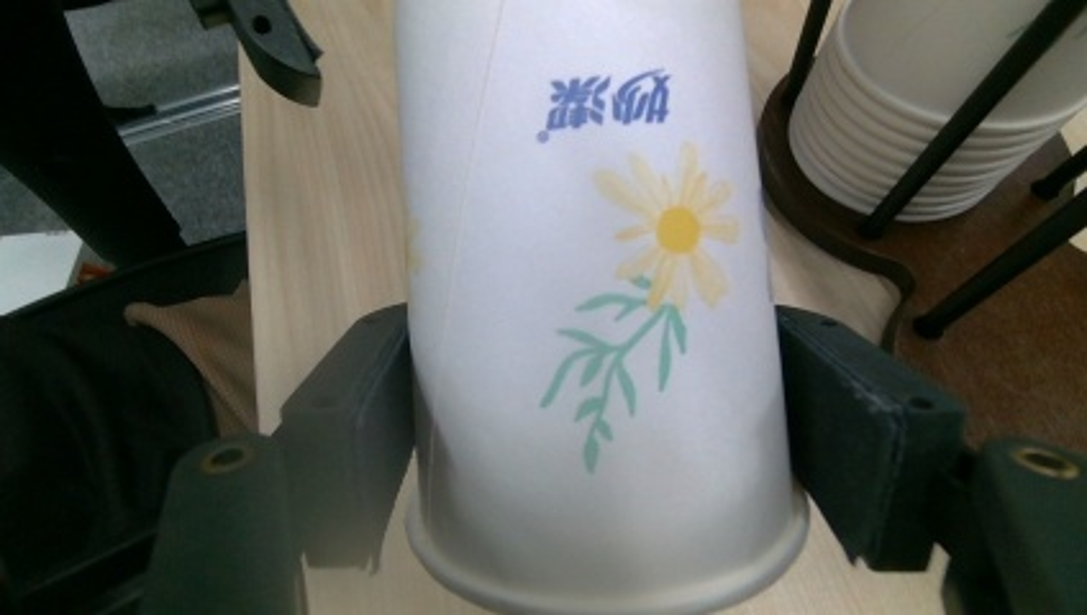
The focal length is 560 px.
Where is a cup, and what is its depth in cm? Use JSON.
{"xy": [590, 295], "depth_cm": 6.0}
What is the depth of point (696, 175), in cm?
6.2
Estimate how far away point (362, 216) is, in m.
0.222
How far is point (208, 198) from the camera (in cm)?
104.9
